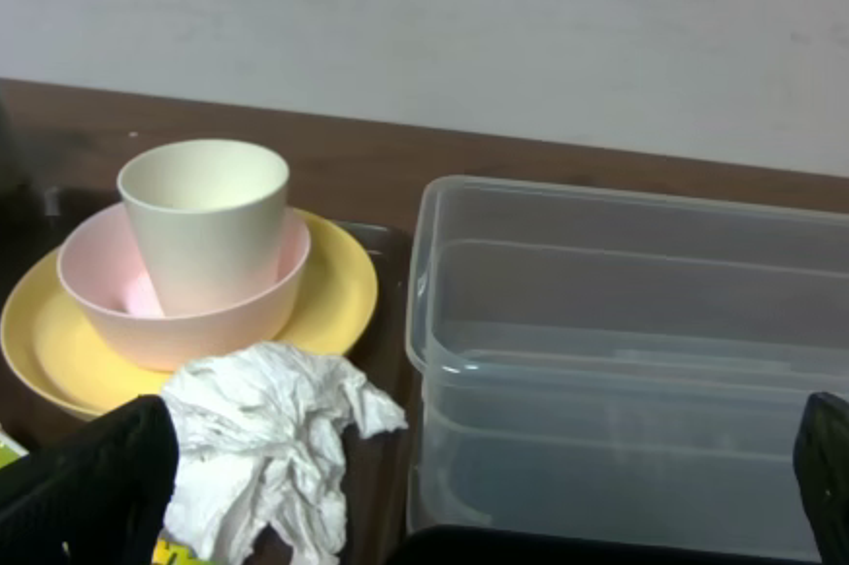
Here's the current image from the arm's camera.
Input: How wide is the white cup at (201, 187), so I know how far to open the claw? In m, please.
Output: 0.069 metres
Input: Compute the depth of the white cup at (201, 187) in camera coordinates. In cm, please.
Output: 32.2 centimetres
